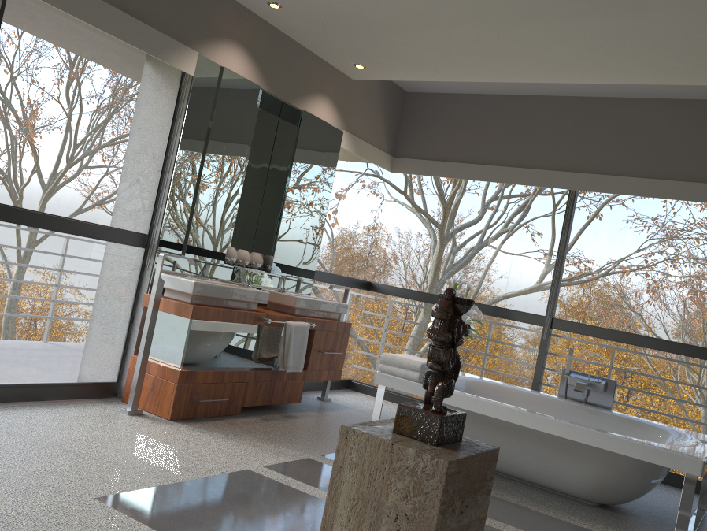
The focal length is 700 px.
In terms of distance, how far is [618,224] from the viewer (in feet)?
24.7

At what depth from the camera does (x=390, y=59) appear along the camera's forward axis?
538 cm

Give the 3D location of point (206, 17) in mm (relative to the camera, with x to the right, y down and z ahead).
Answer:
(-970, -1637, 4607)

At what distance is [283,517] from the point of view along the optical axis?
2.99m

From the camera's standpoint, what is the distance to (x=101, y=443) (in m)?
3.51

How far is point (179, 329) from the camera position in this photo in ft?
14.3

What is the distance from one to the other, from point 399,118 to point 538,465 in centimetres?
380

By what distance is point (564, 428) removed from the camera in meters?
3.91

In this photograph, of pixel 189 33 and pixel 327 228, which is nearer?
pixel 189 33

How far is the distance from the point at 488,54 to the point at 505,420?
2.50 meters

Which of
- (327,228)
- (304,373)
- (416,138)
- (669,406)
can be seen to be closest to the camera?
(304,373)

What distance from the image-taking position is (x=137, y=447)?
3.56 m

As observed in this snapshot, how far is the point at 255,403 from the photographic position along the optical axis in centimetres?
491

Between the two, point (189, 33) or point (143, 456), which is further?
point (189, 33)

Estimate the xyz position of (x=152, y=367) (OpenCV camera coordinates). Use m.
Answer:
(-1.26, 0.64, 4.37)

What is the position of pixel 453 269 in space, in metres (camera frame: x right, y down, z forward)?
(2.83, 0.10, 19.81)

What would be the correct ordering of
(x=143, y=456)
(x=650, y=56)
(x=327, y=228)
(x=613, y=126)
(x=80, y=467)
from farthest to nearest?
(x=327, y=228) > (x=613, y=126) > (x=650, y=56) > (x=143, y=456) > (x=80, y=467)

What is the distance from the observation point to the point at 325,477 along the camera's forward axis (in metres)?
3.70

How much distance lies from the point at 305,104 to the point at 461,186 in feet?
47.6

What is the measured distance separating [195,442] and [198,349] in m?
0.71

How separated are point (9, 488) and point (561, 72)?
4202 mm

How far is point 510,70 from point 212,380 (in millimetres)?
3042

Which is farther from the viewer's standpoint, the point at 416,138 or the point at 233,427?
the point at 416,138
